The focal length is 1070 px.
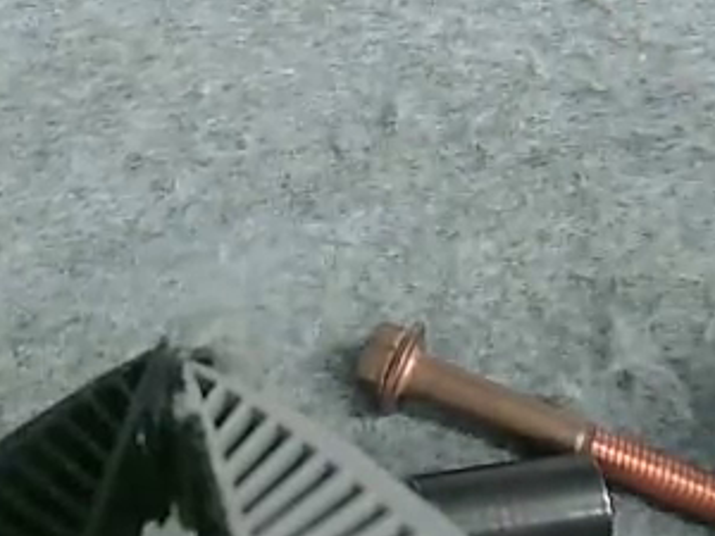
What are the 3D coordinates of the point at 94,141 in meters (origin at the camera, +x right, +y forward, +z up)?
(-0.071, 0.283, 0.034)

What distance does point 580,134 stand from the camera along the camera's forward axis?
282 millimetres

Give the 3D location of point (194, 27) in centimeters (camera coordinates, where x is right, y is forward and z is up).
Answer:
(-4.9, 31.5, 7.2)

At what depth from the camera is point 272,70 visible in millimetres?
301

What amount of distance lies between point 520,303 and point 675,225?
44mm

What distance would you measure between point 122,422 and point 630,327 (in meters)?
0.150

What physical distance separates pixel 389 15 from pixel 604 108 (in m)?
0.070

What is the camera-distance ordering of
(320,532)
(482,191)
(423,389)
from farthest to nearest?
(482,191) > (423,389) > (320,532)

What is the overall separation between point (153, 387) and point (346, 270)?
0.130m

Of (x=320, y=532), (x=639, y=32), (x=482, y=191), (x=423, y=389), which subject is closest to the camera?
(x=320, y=532)

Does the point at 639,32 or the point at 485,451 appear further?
the point at 639,32

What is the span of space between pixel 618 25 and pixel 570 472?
156mm

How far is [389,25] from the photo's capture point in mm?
314

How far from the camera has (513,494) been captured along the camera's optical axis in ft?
0.656

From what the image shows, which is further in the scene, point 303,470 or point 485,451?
point 485,451

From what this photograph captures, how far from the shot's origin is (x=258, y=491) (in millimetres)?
104

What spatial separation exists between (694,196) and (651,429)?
6.8 centimetres

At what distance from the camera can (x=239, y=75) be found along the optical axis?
11.84 inches

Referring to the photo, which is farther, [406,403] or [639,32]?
[639,32]

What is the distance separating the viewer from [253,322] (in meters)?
0.243

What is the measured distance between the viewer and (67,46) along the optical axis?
1.017 ft

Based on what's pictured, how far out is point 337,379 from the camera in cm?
23.3

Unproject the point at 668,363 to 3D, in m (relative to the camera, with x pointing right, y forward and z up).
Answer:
(0.064, 0.235, -0.020)
